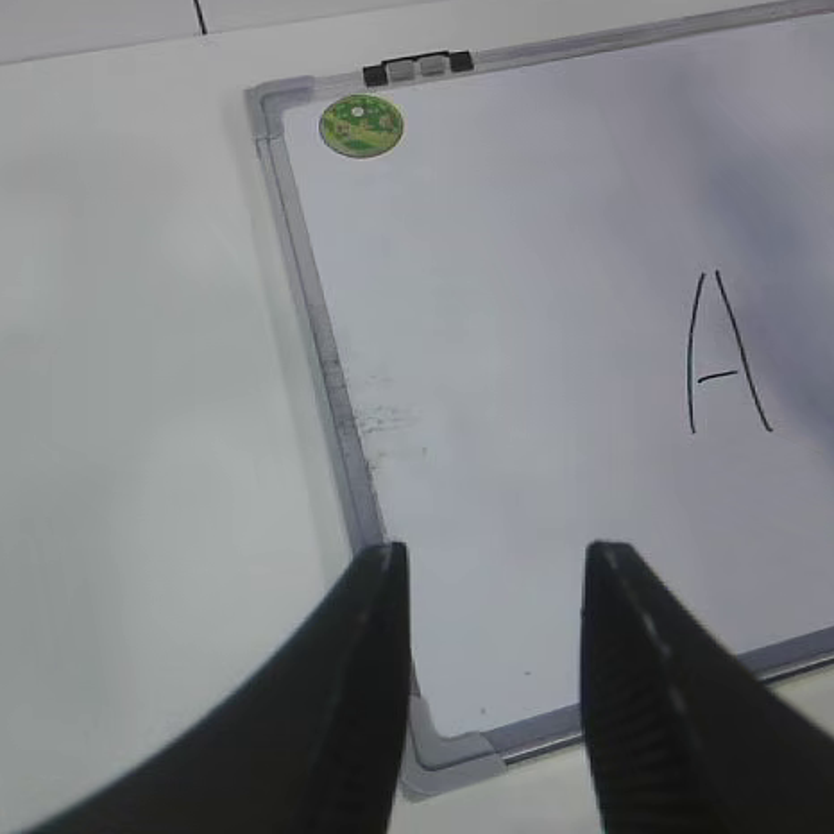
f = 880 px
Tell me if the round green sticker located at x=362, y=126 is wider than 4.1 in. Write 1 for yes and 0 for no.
0
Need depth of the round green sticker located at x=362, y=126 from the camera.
23.0 in
